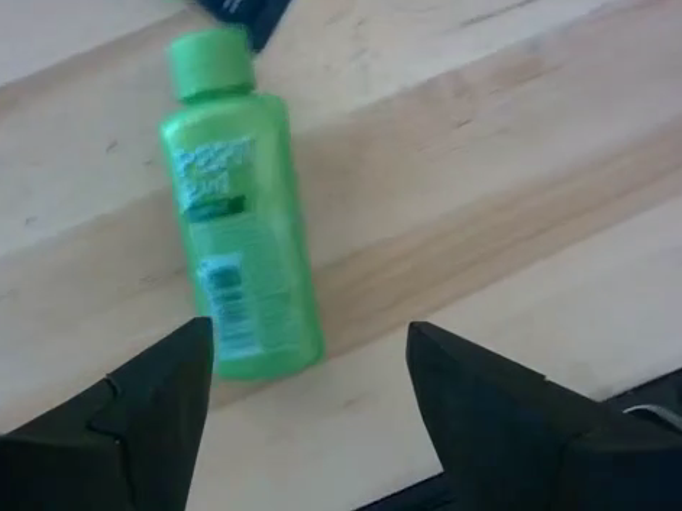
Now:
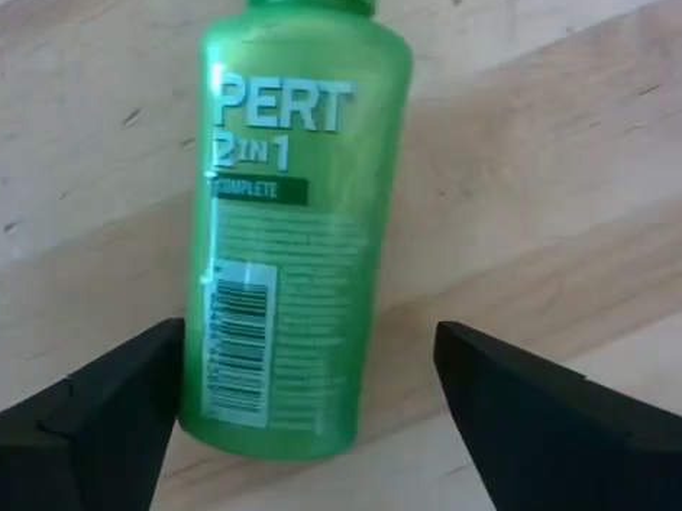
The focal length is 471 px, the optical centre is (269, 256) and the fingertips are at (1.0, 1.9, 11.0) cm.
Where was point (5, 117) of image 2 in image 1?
[19, 152]
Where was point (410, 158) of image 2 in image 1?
[304, 170]
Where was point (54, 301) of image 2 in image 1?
[64, 269]
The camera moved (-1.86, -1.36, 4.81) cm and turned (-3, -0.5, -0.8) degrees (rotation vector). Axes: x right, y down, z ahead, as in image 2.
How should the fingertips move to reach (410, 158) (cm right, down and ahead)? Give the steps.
Same point in image 1: (304, 170)
Lens distortion: small
Corrected for the turn = (304, 170) rotated by (3, 0.5, 0.8) degrees = (310, 145)
Shift in x = 310 - 410 = -100 px
Pixels from centre = 310 - 269 = 41 px
Depth = (focal length · move right - pixels from centre · move ahead) / shift = (471 · (-1.86) - 41 · 4.81) / (-100) = (-876.06 - 197.21) / (-100) = -1073.27 / (-100) = 10.7 cm
Right of the camera = (x - centre x) · depth / focal length = (410 - 269) · 10.7 / 471 = 3.2 cm
Down from the camera = (y - centre y) · depth / focal length = (158 - 256) · 10.7 / 471 = -2.2 cm
From the fingertips = (right, down, depth) - fingertips = (3.2, -2.2, 10.7) - (1.0, 1.9, 11.0) = (2.2, -4.1, -0.3) cm
Would closing now pinch that exact spot? no
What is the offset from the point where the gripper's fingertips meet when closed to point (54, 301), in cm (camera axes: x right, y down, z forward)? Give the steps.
Same point in image 1: (64, 269)
Lens distortion: small
Corrected for the turn = (64, 269) rotated by (3, 0.5, 0.8) degrees = (69, 242)
Shift in y = 242 - 301 = -59 px
Pixels from centre = 242 - 256 = -14 px
Depth = (focal length · move down - pixels from centre · move ahead) / shift = (471 · (-1.36) - (-14) · 4.81) / (-59) = (-640.56 - (-67.34)) / (-59) = -573.22 / (-59) = 9.7 cm
Right of the camera = (x - centre x) · depth / focal length = (54 - 269) · 9.7 / 471 = -4.4 cm
Down from the camera = (y - centre y) · depth / focal length = (301 - 256) · 9.7 / 471 = 0.9 cm
From the fingertips = (right, down, depth) - fingertips = (-4.4, 0.9, 9.7) - (1.0, 1.9, 11.0) = (-5.4, -1.0, -1.3) cm
Would closing now pinch that exact spot? no
